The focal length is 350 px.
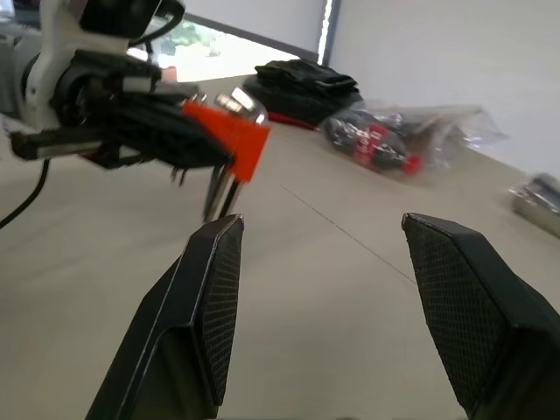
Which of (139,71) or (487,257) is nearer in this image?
(487,257)

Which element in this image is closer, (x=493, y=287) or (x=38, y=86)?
(x=493, y=287)

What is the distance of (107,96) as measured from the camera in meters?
0.188

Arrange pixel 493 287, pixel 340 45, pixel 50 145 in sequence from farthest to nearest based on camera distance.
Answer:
pixel 340 45, pixel 50 145, pixel 493 287

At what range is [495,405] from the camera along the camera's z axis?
0.200 ft

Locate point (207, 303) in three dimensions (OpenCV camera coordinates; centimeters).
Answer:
(-1.2, 1.7, 6.3)

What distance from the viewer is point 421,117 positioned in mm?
523

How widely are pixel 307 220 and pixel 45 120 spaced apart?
288mm

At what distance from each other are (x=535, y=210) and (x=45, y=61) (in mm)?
564

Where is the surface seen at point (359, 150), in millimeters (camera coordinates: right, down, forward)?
(132, -92, 552)

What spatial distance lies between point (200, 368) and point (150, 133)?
0.510 feet

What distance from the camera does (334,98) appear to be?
24.58 inches

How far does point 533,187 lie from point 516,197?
0.93 inches

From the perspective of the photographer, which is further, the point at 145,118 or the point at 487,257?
the point at 145,118

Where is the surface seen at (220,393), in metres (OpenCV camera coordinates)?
(-0.011, 0.038, 0.070)

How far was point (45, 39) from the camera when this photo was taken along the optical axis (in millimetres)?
179

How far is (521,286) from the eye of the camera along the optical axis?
6.1 centimetres

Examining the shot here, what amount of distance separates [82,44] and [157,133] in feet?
0.213

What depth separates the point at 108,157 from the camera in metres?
0.200

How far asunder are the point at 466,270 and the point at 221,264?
0.162 ft

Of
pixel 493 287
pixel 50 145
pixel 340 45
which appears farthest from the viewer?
pixel 340 45

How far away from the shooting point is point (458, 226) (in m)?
0.081

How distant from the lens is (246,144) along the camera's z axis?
0.630 feet
